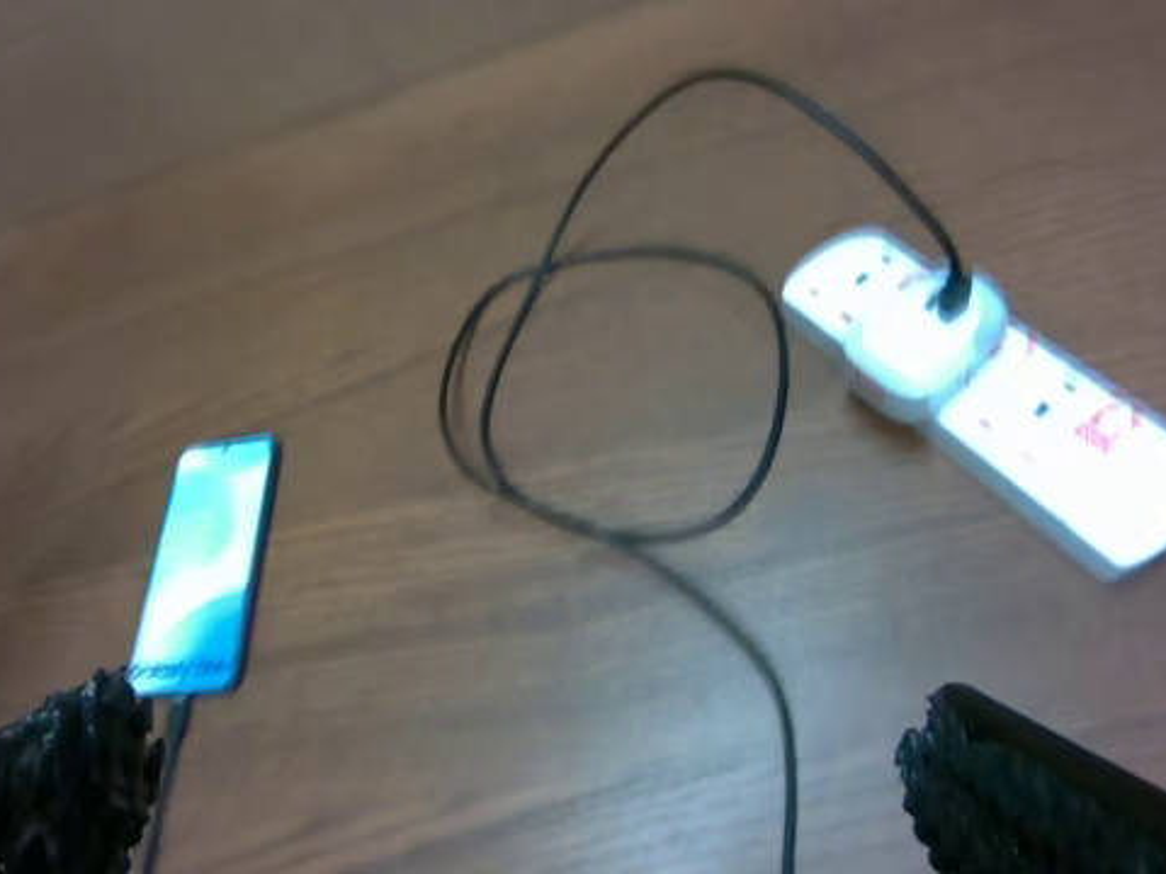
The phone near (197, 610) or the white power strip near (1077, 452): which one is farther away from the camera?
the phone
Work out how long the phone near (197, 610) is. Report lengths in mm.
158mm
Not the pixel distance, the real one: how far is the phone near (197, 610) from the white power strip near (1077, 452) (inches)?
18.1in
